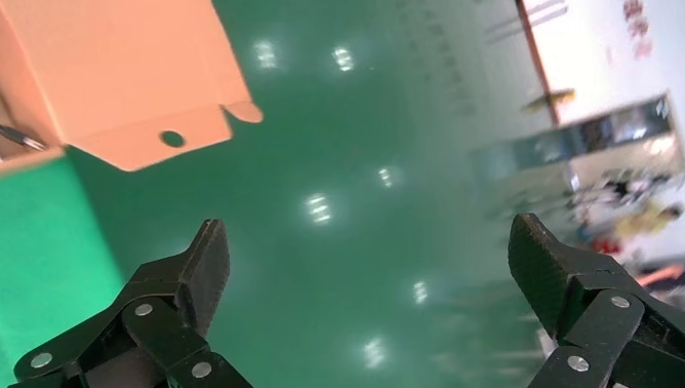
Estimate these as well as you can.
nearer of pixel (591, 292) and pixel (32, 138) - pixel (591, 292)
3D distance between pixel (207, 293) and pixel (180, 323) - 31 millimeters
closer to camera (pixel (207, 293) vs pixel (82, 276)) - pixel (207, 293)
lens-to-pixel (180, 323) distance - 94 millimeters
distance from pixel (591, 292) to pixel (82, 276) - 399 millimeters
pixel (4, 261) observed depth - 339 millimeters
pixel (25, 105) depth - 374 millimeters
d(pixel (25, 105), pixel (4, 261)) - 131 millimeters
